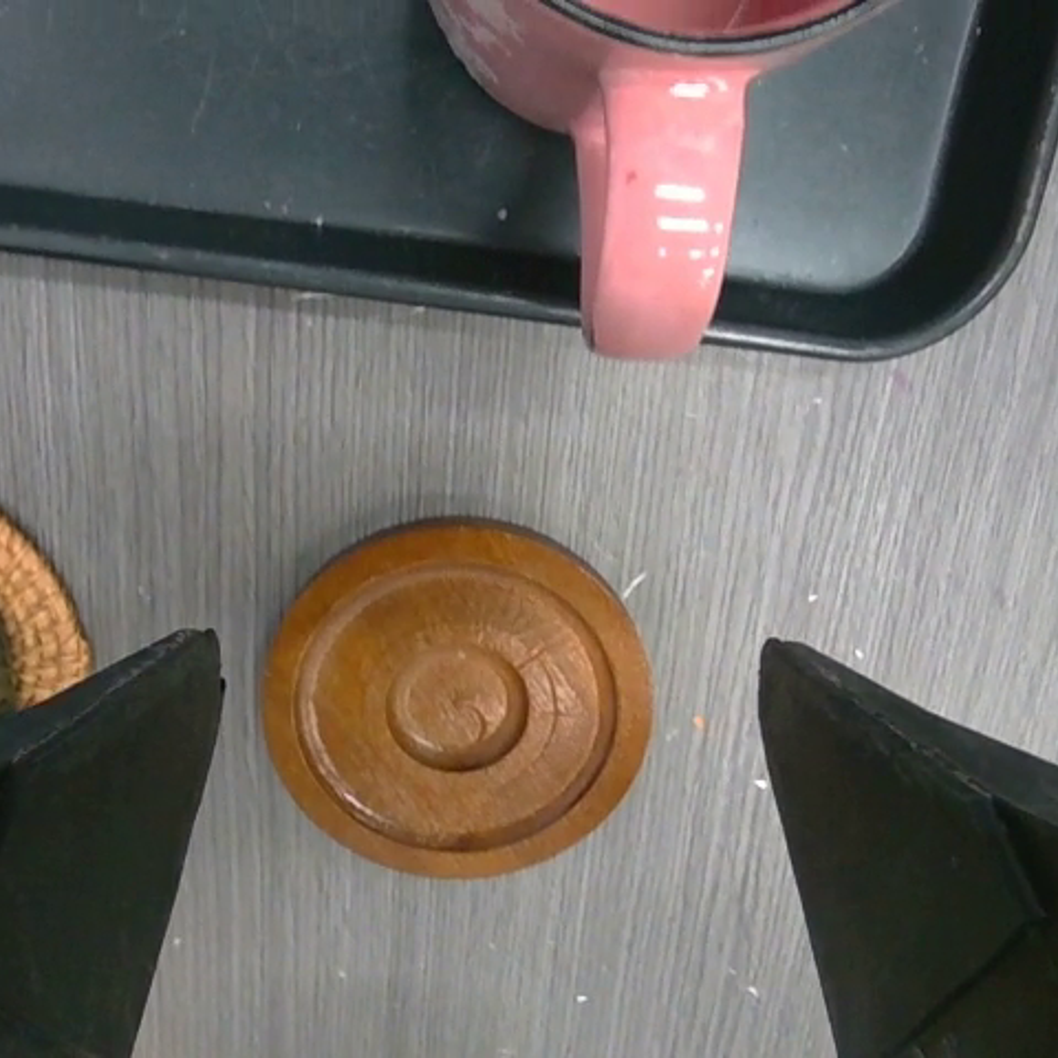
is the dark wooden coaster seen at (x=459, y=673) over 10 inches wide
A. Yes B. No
B
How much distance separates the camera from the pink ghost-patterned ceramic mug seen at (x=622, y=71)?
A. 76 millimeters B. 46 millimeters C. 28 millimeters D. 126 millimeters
D
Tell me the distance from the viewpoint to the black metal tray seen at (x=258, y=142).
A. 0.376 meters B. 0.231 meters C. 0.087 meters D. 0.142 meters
B
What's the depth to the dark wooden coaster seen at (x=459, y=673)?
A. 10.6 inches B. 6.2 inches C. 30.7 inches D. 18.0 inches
A
